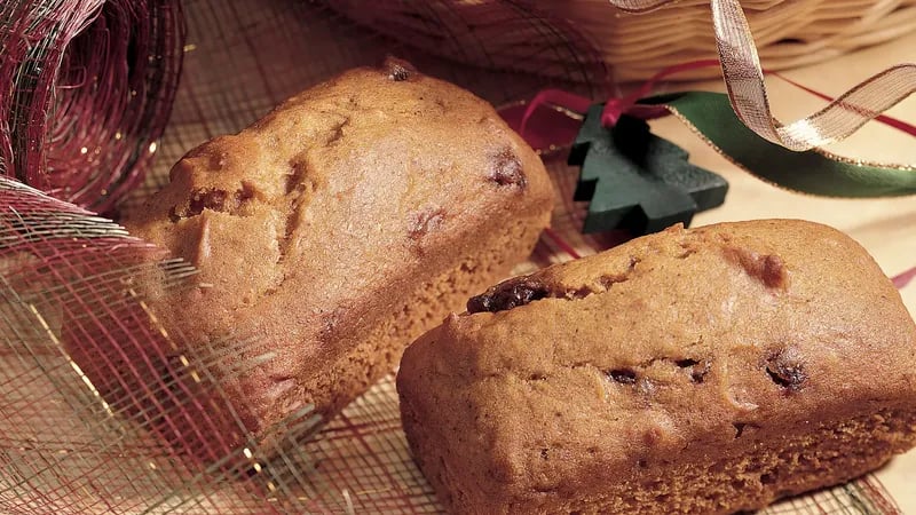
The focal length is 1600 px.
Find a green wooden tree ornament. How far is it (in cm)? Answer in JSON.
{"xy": [638, 177], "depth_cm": 48.9}
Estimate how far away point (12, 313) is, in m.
0.411
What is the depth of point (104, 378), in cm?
42.3
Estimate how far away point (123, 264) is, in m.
0.428
